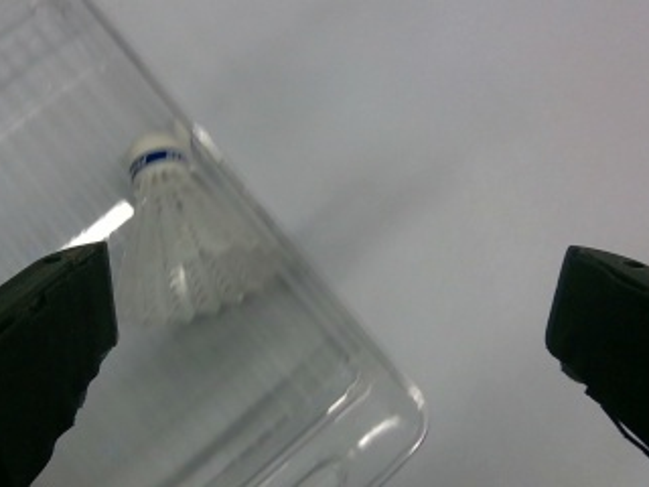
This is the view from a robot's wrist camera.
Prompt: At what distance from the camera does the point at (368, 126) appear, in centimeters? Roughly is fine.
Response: roughly 22 cm

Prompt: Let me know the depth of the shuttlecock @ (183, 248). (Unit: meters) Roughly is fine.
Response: roughly 0.20 m

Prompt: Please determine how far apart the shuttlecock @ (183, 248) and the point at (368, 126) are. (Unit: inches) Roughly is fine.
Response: roughly 4 in

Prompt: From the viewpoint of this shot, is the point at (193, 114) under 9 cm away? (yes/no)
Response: no

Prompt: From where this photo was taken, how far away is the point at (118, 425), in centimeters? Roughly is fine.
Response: roughly 19 cm

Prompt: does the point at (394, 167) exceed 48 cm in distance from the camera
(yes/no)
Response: no

